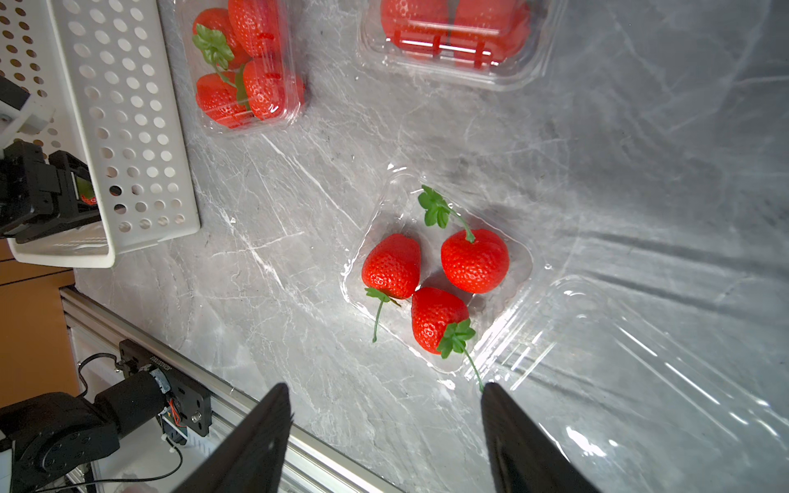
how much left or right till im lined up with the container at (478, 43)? 0.04 m right.
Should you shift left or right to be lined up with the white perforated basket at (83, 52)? Left.
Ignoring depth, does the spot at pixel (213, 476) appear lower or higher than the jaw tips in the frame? Lower.
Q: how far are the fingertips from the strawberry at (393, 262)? ~0.10 m.
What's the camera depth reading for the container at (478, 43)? ~0.13 m.
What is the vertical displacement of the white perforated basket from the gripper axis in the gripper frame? 0.11 m up.
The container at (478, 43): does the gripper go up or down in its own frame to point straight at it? Up.
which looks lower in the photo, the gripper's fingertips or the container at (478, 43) The gripper's fingertips.
